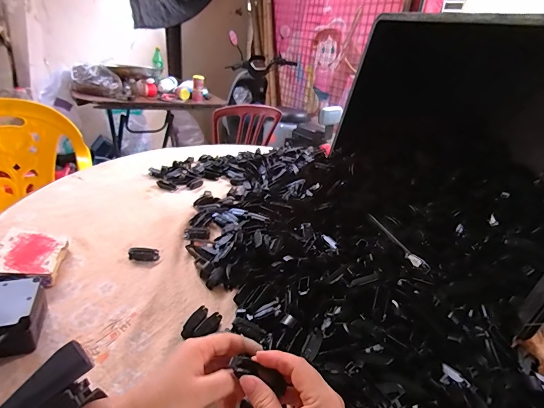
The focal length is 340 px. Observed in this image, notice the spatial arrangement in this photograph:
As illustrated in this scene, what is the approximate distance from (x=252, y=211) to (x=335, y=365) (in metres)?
0.386

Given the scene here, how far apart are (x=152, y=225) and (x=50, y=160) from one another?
116.4cm

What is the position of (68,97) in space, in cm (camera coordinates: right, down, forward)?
(-114.5, -59.8, 191.9)

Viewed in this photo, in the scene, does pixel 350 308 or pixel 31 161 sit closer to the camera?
pixel 350 308

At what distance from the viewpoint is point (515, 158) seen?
762mm

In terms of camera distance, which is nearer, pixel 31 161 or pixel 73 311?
pixel 73 311

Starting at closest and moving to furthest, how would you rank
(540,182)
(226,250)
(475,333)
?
(475,333) → (226,250) → (540,182)

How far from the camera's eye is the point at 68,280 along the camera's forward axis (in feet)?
1.668

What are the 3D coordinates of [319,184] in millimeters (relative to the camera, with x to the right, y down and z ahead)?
(113, -47, 822)

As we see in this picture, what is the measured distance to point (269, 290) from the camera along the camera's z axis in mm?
498

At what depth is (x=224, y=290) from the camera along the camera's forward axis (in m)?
0.540

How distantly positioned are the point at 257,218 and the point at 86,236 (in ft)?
1.037

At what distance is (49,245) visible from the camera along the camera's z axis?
0.534 m

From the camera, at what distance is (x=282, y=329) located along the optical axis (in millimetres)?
422

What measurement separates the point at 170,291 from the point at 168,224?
0.200m

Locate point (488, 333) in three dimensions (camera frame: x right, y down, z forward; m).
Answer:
(0.272, 0.163, 0.429)

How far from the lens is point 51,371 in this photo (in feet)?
0.889

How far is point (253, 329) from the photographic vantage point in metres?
0.437

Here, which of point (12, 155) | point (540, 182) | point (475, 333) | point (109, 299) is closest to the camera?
point (475, 333)

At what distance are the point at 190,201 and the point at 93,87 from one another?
1505mm

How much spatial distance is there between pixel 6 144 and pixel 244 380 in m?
1.603

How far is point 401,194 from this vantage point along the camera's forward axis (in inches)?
31.03

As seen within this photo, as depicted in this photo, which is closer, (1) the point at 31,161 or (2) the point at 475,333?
(2) the point at 475,333
